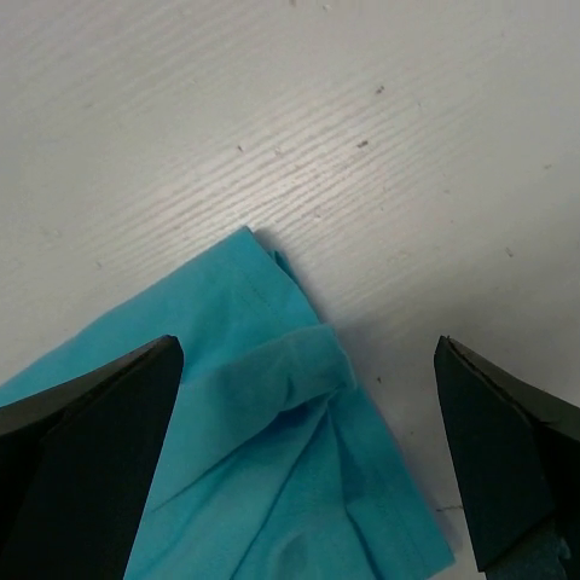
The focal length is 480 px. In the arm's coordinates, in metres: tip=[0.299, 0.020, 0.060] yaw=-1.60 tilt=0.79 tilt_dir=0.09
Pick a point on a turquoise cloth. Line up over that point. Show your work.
Turquoise cloth: pixel (283, 482)
Spot straight below the gripper: (325, 326)
Offset right in the picture: about -0.018 m
Offset up in the picture: about -0.070 m
Picture right, in the arm's axes = (cos(yaw), sin(yaw)) = (cos(-1.60), sin(-1.60)) = (-0.029, -1.000)
Picture up, in the arm's axes = (-sin(yaw), cos(yaw)) = (1.000, -0.029)
Move = offset right * picture right + offset up * picture up = -0.018 * (-0.029, -1.000) + (-0.070) * (1.000, -0.029) = (-0.069, 0.020) m
New position = tip + move = (0.299, 0.020) + (-0.069, 0.020) = (0.230, 0.040) m
Distance to move = sqrt((-0.069)^2 + 0.020^2) = 0.072 m
Lined up before moving (within 0.02 m)? 0.072 >= 0.02, so no
